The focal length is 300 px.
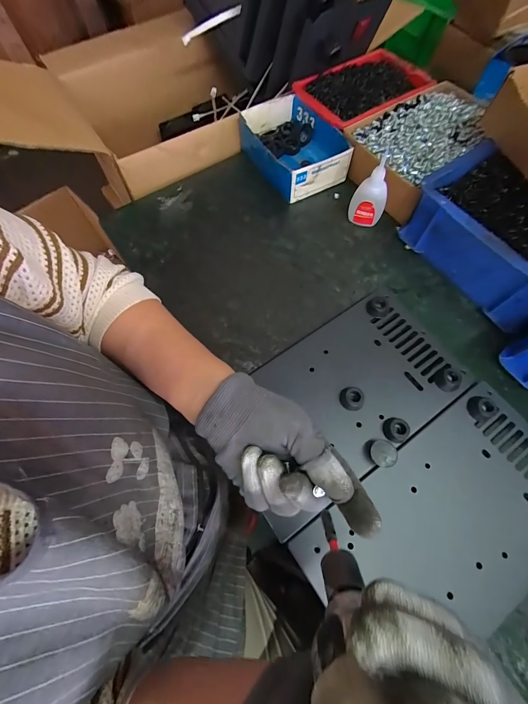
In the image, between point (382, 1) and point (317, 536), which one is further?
point (382, 1)

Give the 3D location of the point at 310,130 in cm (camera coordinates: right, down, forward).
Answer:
(7.4, -35.4, 47.3)

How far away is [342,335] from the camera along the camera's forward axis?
0.347 m

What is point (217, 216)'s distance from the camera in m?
0.443

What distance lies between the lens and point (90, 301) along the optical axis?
0.891 feet

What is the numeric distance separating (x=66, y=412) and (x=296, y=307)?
266 mm

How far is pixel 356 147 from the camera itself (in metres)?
0.415

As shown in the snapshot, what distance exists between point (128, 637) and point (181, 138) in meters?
0.601

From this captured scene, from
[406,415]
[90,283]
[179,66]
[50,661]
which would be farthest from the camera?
[179,66]

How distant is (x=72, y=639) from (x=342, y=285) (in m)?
0.395

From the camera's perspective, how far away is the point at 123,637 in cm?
20.2

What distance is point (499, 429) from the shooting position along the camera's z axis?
303 millimetres

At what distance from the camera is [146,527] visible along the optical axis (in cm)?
24.3

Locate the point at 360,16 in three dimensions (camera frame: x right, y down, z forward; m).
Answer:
(0.140, -0.484, 0.427)

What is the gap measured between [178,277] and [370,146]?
32.1 centimetres

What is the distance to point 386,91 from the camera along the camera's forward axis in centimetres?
45.3

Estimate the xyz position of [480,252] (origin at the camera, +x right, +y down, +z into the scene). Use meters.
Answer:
(0.243, -0.112, 0.332)

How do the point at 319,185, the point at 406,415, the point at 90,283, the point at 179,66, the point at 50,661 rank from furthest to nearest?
the point at 179,66 → the point at 319,185 → the point at 406,415 → the point at 90,283 → the point at 50,661

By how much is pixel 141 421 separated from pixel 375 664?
0.218 meters

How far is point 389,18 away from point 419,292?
483 mm

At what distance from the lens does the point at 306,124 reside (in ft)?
1.553

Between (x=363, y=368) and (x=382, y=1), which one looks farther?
(x=382, y=1)

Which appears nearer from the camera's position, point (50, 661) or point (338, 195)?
point (50, 661)
